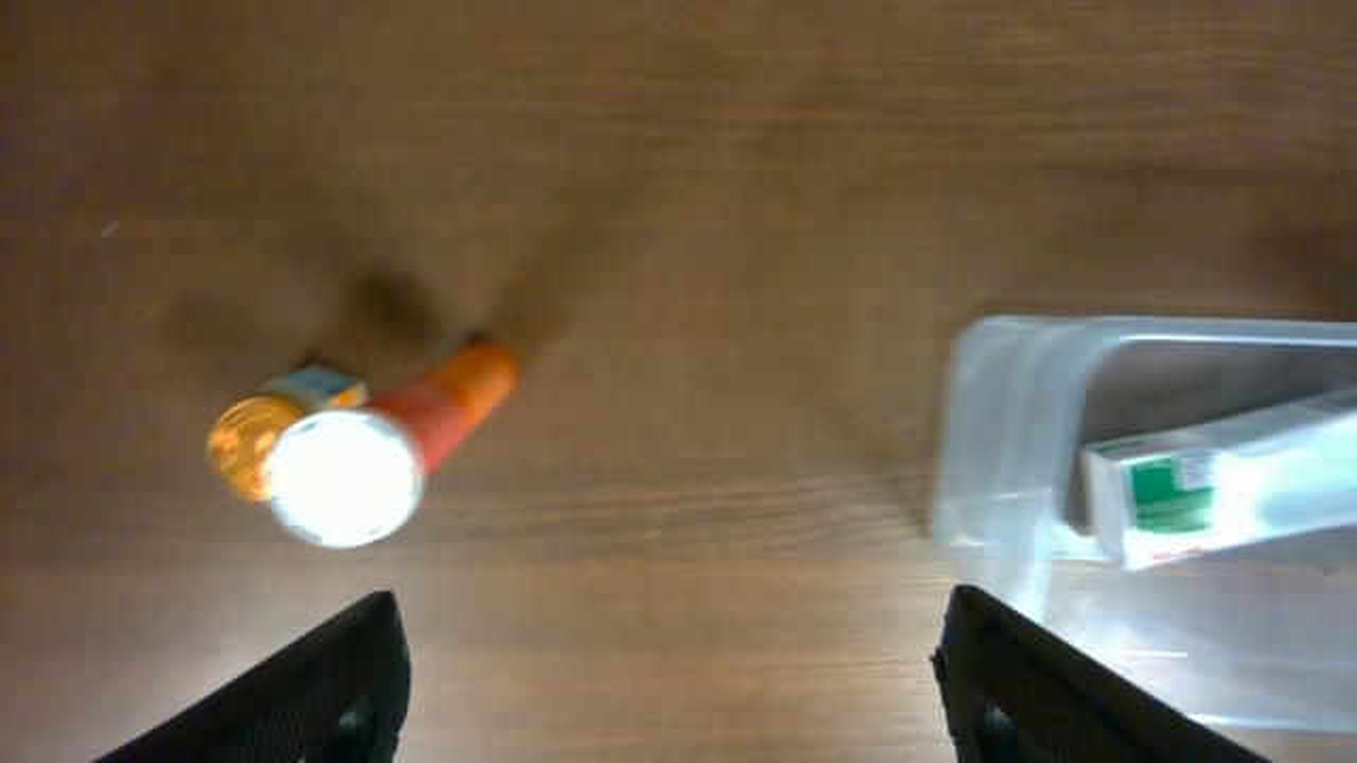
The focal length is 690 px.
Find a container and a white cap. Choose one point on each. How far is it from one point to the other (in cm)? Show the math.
Container: at (1222, 628), depth ≈ 32.8 cm
White cap: at (346, 475), depth ≈ 16.8 cm
Gap across the image ≈ 35.6 cm
Depth gap = 32.8 − 16.8 = 16.0 cm
Distance = √(gap across the image² + depth gap²) = √(35.6² + 16.0²) = 39.0 cm
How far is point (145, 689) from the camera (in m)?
0.329
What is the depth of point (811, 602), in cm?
32.4
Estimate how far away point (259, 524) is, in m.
0.313
